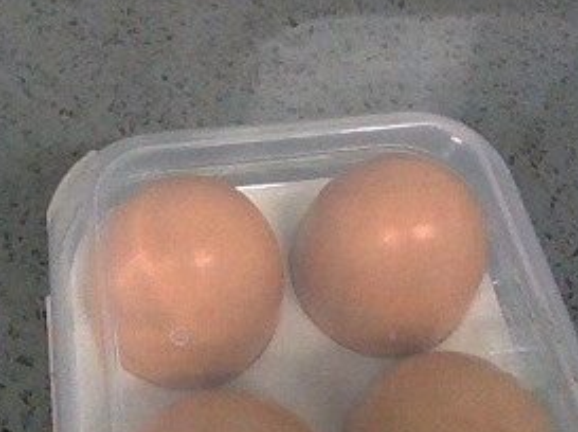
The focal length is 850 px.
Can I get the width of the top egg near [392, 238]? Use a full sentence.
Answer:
Side to side, the width of the top egg near [392, 238] is about 1.5 inches.
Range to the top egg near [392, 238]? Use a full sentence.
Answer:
The top egg near [392, 238] appears at a camera distance of 6.7 inches.
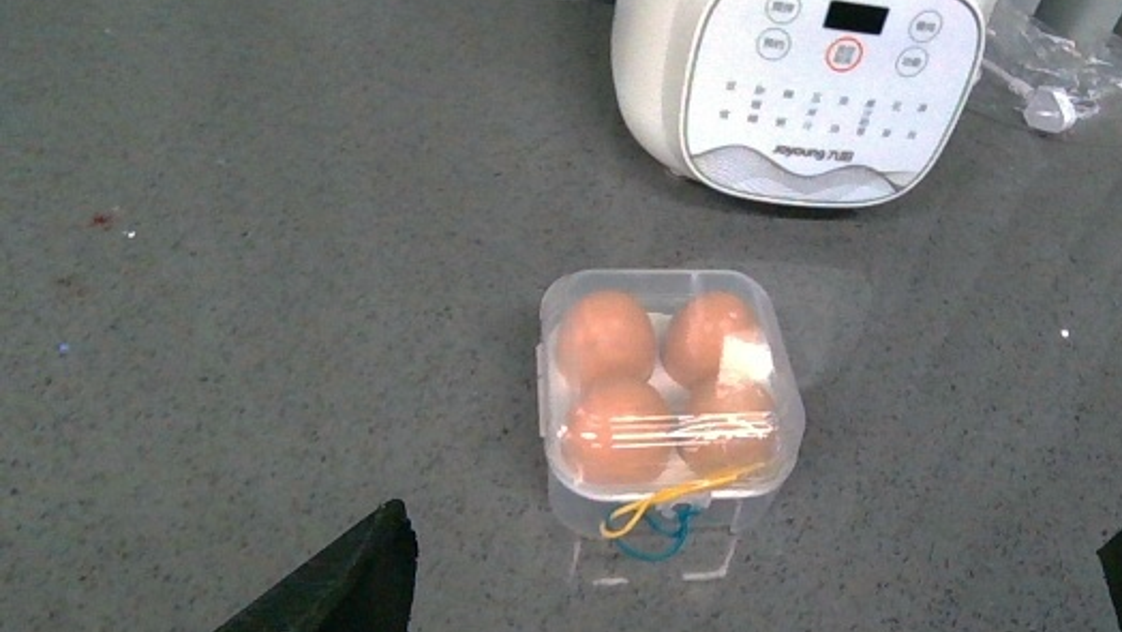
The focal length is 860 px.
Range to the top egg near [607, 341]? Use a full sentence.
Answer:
The top egg near [607, 341] appears at a camera distance of 13.4 inches.
